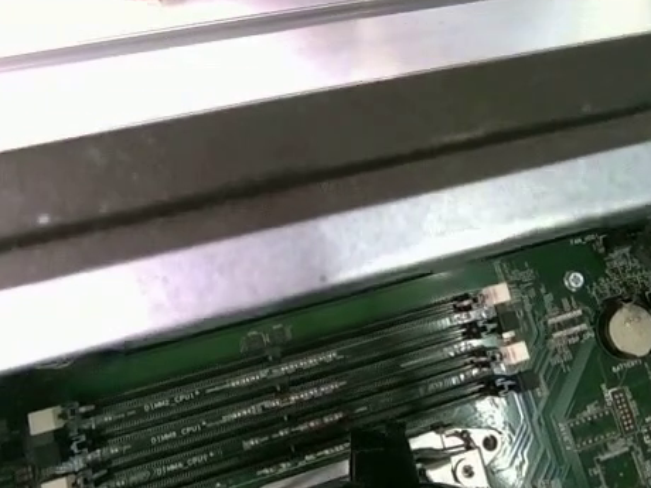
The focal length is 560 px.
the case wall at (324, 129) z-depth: 0.053 m.
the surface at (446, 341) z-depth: 0.199 m.
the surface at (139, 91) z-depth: 0.230 m.
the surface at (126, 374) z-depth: 0.187 m.
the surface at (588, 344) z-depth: 0.210 m.
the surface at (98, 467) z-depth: 0.177 m.
